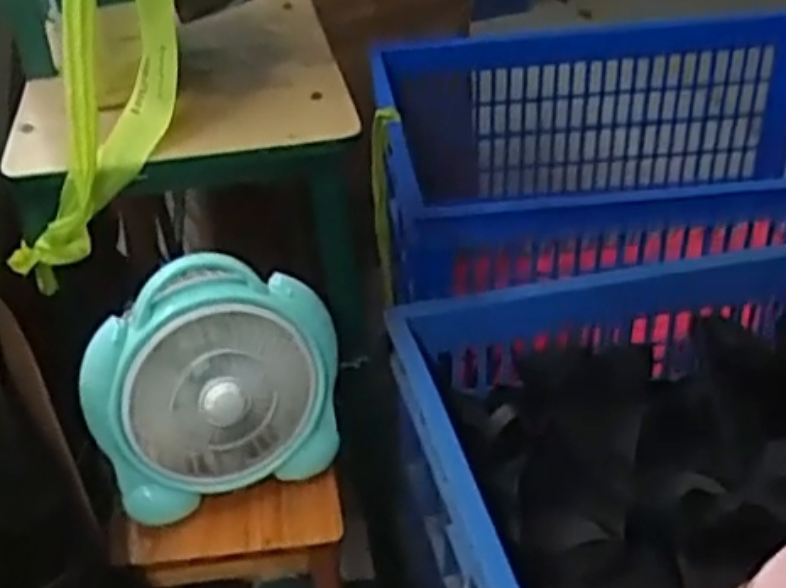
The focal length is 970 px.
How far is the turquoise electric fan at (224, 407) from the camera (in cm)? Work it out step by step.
Endpoints: (188, 254), (188, 516)
True size ≈ 25.0 cm
Size in pixels = 516 − 254 = 262 px
Depth = focal length × true size ÷ size in pixels = 970 × 25.0 ÷ 262 = 92.6 cm
